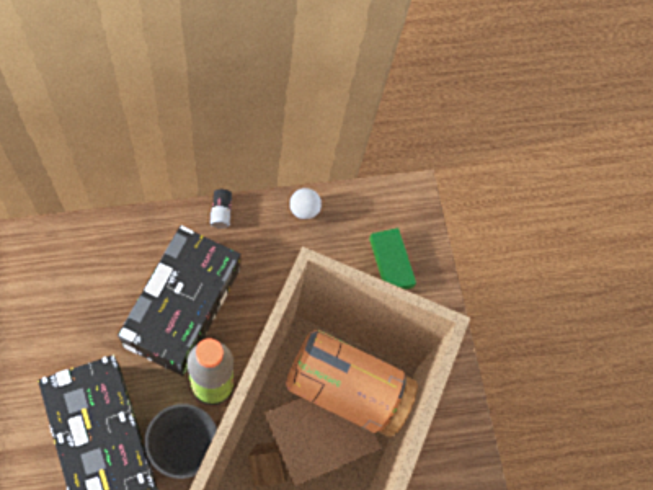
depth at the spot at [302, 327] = 115 centimeters
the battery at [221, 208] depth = 117 centimeters
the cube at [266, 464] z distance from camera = 103 centimeters
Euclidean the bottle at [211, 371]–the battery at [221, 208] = 29 centimeters
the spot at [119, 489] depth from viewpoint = 99 centimeters
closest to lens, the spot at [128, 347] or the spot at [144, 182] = The spot at [128, 347]
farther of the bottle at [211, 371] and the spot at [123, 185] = The spot at [123, 185]
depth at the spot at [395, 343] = 109 centimeters
